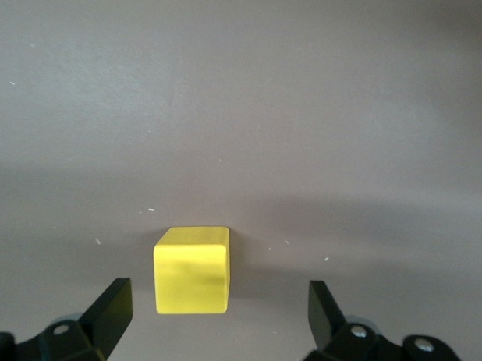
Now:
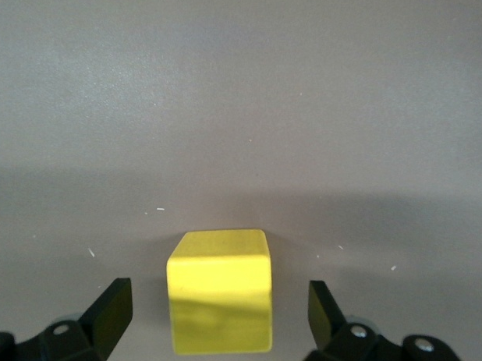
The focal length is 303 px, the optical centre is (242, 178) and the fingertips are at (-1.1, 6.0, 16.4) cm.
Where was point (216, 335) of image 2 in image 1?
[188, 301]
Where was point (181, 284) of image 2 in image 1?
[163, 263]
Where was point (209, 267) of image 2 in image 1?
[183, 252]
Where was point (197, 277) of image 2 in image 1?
[175, 259]
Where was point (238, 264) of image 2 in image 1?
[203, 251]
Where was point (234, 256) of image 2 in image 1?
[202, 244]
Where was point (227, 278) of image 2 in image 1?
[196, 260]
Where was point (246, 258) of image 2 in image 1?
[210, 246]
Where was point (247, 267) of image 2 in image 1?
[211, 253]
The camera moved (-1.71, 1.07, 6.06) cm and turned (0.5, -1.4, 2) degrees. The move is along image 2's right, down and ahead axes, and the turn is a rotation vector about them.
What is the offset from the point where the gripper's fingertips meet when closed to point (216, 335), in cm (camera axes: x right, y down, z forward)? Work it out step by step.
Match in image 1: (188, 301)
Lens distortion: small
Without the rotation = (188, 301) rotated by (-0.5, 1.4, -2) degrees = (200, 305)
Disparity in y = 305 − 335 = -30 px
Pixels from centre = 305 − 178 = 127 px
Depth = (focal length × move down − pixels from centre × move ahead) ÷ disparity = (303 × 1.07 − 127 × 6.06) ÷ (-30) = (324.21 − 769.62) ÷ (-30) = -445.41 ÷ (-30) = 14.8 cm
Right of the camera = (x − centre x) × depth ÷ focal length = (216 − 242) × 14.8 ÷ 303 = -1.3 cm
Down from the camera = (y − centre y) × depth ÷ focal length = (335 − 178) × 14.8 ÷ 303 = 7.7 cm
From the fingertips = (right, down, depth) − fingertips = (-1.3, 7.7, 14.8) − (-1.1, 6.0, 16.4) = (-0.2, 1.7, -1.6) cm
Would the fingertips close on that exact spot? maybe
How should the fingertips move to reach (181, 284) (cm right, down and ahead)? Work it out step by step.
Match in image 1: (163, 263)
Lens distortion: small
Without the rotation = (163, 263) rotated by (-0.5, 1.4, -2) degrees = (174, 268)
Disparity in y = 268 − 284 = -16 px
Pixels from centre = 268 − 178 = 90 px
Depth = (focal length × move down − pixels from centre × move ahead) ÷ disparity = (303 × 1.07 − 90 × 6.06) ÷ (-16) = (324.21 − 545.4) ÷ (-16) = -221.19 ÷ (-16) = 13.8 cm
Right of the camera = (x − centre x) × depth ÷ focal length = (181 − 242) × 13.8 ÷ 303 = -2.8 cm
Down from the camera = (y − centre y) × depth ÷ focal length = (284 − 178) × 13.8 ÷ 303 = 4.8 cm
From the fingertips = (right, down, depth) − fingertips = (-2.8, 4.8, 13.8) − (-1.1, 6.0, 16.4) = (-1.7, -1.2, -2.6) cm
Would the fingertips close on that exact spot? maybe
